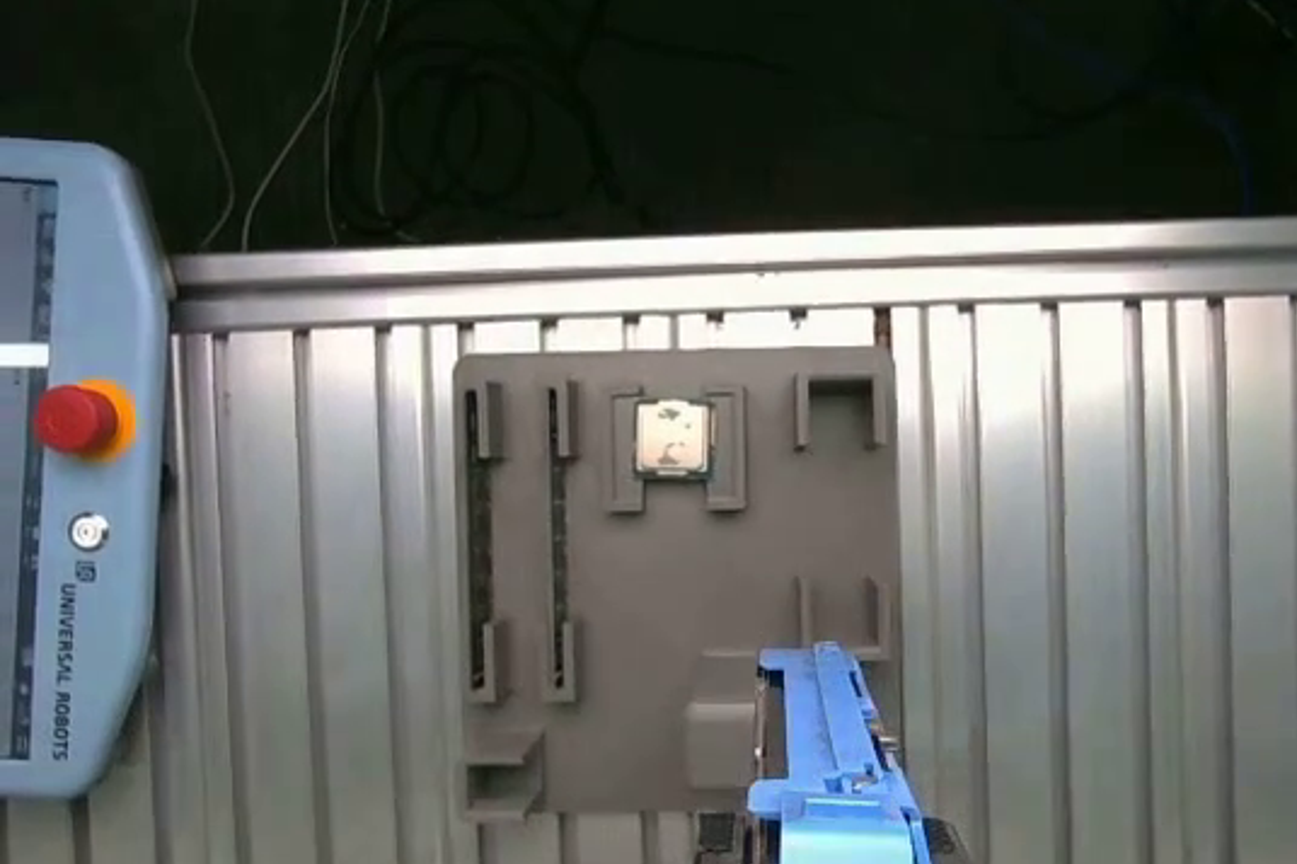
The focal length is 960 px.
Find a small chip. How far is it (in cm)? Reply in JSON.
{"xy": [673, 441], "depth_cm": 43.7}
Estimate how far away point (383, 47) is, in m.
1.297
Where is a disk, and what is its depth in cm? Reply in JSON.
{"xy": [823, 765], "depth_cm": 16.3}
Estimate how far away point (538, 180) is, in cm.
129.1
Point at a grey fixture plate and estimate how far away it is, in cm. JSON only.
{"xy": [678, 601], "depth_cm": 45.0}
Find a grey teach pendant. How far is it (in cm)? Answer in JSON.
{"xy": [59, 502], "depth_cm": 42.3}
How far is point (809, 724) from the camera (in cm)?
18.8
